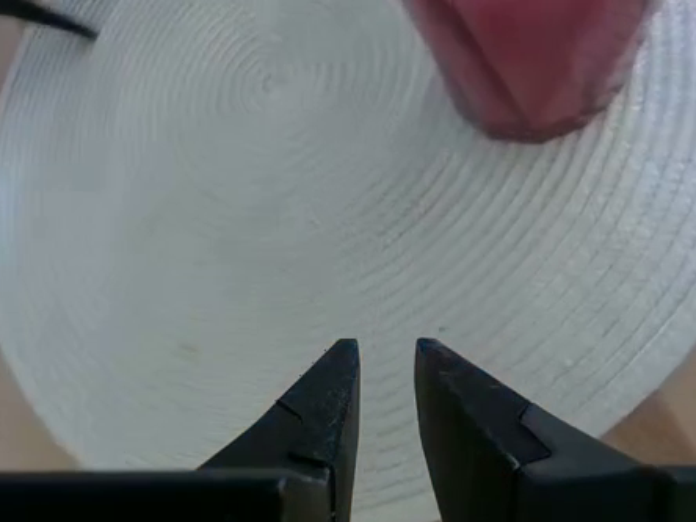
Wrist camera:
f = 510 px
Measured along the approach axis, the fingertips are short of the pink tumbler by 0.07 m.
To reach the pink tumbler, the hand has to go right.
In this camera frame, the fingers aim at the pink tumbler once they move up.
